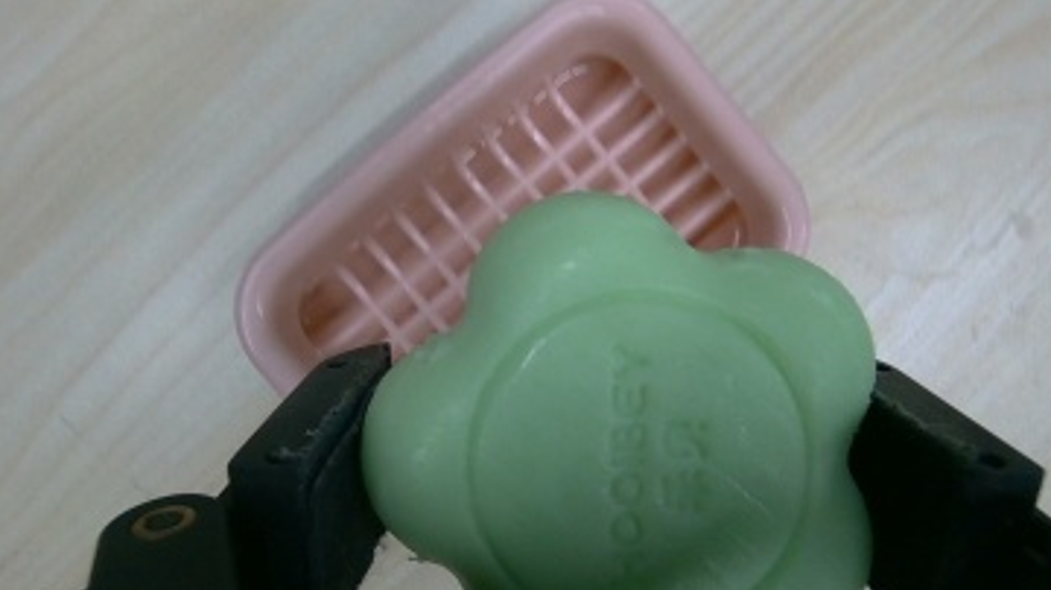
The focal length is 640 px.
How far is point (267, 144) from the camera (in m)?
0.172
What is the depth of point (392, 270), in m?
0.159
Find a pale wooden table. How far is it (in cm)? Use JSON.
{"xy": [100, 173], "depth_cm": 17.2}
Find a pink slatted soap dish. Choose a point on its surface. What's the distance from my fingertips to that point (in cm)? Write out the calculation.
Where the fingertips would meet: pixel (597, 390), depth ≈ 11.4 cm
Pink slatted soap dish: pixel (363, 261), depth ≈ 15.6 cm
Forward = object depth - fingertip depth = 15.6 - 11.4 = 4.2 cm
Right of the fingertips ≈ -5.4 cm
Down from the fingertips ≈ -2.9 cm
Straight-line distance = sqrt(forward^2 + right^2 + down^2) = sqrt(4.2^2 + (-5.4)^2 + (-2.9)^2) = 7.4 cm
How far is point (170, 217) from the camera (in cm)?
17.3
